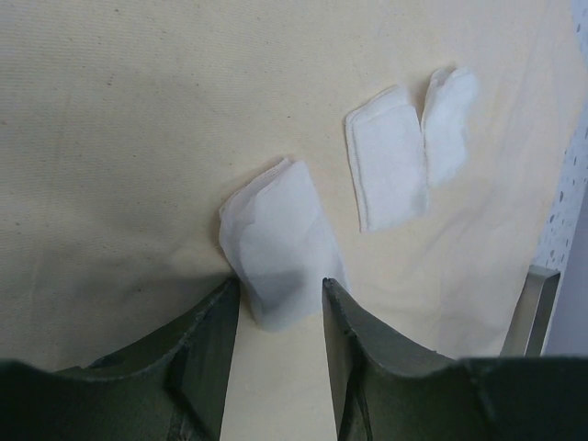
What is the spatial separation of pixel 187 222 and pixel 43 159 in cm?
4.7

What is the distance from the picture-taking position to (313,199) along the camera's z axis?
16.1cm

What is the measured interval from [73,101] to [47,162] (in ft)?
0.059

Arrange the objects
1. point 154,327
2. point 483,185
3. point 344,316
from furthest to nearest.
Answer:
point 483,185 → point 154,327 → point 344,316

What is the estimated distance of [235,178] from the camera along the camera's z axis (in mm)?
138

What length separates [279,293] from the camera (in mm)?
161

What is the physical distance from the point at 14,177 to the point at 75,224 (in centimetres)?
1.9

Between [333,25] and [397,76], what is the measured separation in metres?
0.053

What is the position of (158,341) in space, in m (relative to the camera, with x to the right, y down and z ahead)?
(-0.033, 0.028, 0.083)

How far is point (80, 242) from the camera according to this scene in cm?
10.6

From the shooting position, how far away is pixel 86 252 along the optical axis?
108mm

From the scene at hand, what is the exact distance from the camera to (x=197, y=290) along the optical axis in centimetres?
13.7

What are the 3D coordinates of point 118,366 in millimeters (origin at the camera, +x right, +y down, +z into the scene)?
(-34, 27, 66)

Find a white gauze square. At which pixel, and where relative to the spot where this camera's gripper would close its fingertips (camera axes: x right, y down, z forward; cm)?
(277, 234), offset (-0.2, -2.0, 0.4)

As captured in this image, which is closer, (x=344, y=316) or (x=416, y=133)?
(x=344, y=316)

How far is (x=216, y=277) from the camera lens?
0.463ft

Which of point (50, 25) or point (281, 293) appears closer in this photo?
point (50, 25)

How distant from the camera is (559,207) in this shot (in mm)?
500
